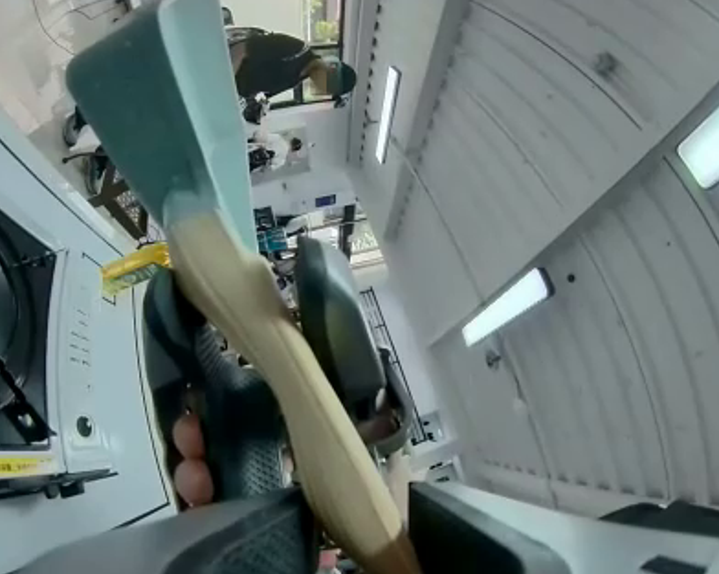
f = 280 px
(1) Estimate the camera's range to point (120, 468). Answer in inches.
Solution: 10.8
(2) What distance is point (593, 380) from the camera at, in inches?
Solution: 60.9
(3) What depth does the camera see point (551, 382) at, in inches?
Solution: 76.8
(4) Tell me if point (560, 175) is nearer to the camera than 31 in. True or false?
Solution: False.
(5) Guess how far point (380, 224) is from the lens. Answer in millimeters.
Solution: 4388
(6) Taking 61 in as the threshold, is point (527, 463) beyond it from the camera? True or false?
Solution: True.
